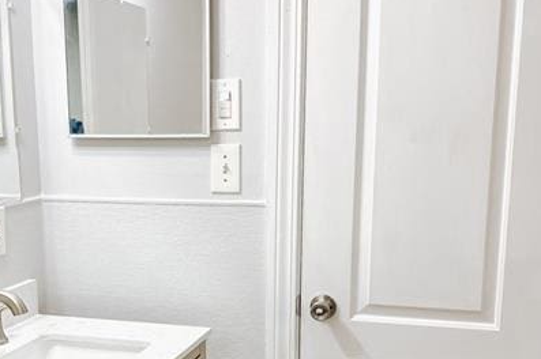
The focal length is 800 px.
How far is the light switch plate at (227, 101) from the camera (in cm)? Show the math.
Opposite edges: (226, 78), (226, 131)
True span ≈ 13.5 cm
Span in the image = 131 - 78 = 53 px
Depth = focal length * true span / span in the image = 800 * 13.5 / 53 = 203.8 cm
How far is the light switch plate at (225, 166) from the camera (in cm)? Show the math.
Opposite edges: (225, 143), (225, 195)
True span ≈ 13.2 cm
Span in the image = 195 - 143 = 52 px
Depth = focal length * true span / span in the image = 800 * 13.2 / 52 = 203.1 cm
